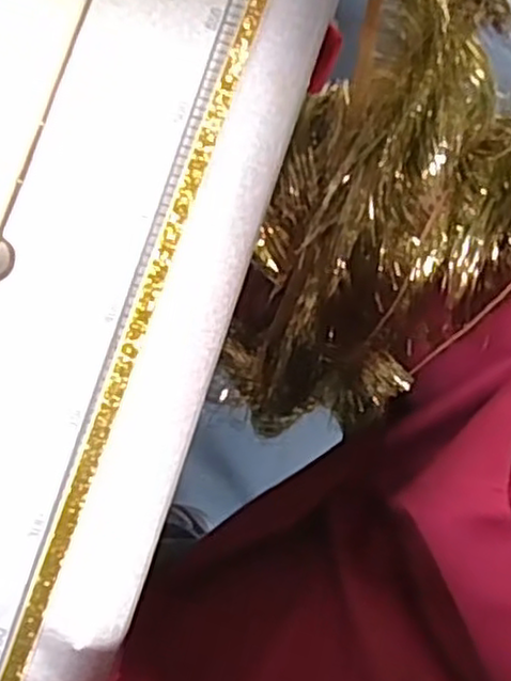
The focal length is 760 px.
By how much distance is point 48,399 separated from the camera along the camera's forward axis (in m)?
0.342

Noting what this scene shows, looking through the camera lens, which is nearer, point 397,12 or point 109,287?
point 109,287

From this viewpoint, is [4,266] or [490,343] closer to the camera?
[4,266]

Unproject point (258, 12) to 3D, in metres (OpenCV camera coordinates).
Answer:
(0.001, -0.160, 0.363)

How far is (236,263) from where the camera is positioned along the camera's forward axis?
0.365 m

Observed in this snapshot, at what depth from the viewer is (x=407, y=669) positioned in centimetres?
44.0

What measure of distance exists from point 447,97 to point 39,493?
322mm

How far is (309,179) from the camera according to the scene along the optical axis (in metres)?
0.461

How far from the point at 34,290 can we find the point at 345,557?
0.841ft

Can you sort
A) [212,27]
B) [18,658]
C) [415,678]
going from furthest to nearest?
[415,678]
[212,27]
[18,658]

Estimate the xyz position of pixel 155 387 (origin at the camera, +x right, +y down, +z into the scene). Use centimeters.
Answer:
(-4.7, 2.2, 35.1)

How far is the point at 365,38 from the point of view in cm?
45.5

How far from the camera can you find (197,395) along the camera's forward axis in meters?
0.360

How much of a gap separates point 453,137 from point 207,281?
0.597 feet

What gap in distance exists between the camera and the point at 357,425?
0.551m

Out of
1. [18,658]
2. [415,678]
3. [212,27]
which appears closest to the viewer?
[18,658]

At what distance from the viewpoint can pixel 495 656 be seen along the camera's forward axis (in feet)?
1.335

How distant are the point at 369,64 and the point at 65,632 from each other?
352mm

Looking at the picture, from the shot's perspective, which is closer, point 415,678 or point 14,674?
point 14,674

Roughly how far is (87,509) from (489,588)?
0.674 feet

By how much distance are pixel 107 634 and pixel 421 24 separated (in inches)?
14.91

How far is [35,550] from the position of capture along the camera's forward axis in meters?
0.337

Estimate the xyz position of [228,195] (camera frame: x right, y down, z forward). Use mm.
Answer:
(-13, -69, 358)
